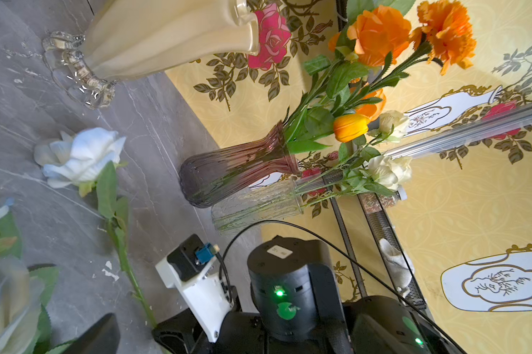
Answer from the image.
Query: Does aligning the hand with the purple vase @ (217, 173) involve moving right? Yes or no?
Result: no
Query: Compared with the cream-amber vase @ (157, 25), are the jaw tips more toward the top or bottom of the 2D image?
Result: The jaw tips are closer to the bottom edge than the cream-amber vase @ (157, 25).
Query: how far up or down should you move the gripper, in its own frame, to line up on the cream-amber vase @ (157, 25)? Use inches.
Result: Move 4.7 in up.
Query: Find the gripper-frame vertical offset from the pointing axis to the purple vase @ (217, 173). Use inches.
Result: Shift 3.3 in down.
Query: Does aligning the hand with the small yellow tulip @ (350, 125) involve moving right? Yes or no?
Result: yes
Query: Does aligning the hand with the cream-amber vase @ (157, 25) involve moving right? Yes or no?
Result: no
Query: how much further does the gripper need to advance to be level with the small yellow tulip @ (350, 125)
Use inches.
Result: 10.5 in along the approach axis.
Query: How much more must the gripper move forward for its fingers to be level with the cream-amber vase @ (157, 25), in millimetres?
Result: 222 mm along the approach axis.
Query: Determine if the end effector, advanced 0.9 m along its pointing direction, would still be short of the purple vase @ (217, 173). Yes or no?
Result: no
